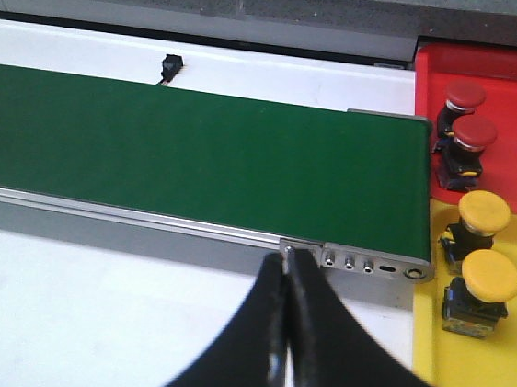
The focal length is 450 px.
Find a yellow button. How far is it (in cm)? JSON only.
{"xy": [491, 275], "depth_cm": 30.3}
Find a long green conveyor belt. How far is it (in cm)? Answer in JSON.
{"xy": [301, 173], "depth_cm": 38.0}
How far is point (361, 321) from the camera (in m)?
0.36
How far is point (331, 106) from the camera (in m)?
0.54
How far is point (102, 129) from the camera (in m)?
0.42
